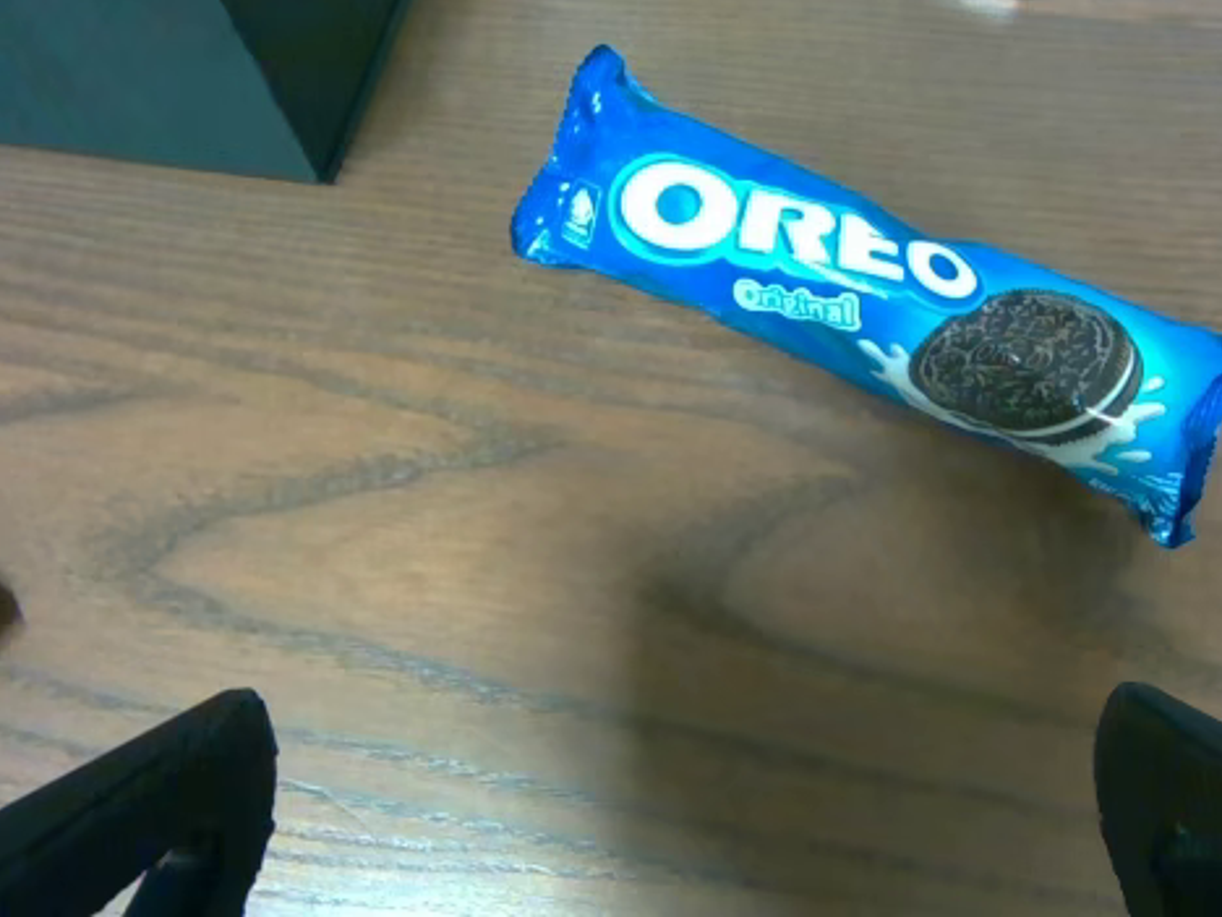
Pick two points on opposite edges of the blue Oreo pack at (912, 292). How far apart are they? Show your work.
Physical size ~ 16.9 cm
Endpoints: (558, 136), (1217, 427)
Apparent size = sqrt((1217 - 558)**2 + (427 - 136)**2) = 720 px
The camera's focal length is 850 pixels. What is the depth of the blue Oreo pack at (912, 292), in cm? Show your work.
Distance from the camera = focal length * physical size / apparent size = 850 * 16.9 / 720 = 20.0 cm
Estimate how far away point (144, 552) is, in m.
0.210
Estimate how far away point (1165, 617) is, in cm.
20.3
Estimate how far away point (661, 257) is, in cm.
20.9
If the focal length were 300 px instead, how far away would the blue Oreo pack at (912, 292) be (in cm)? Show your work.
Distance from the camera = focal length * physical size / apparent size = 300 * 16.9 / 720 = 7.0 cm
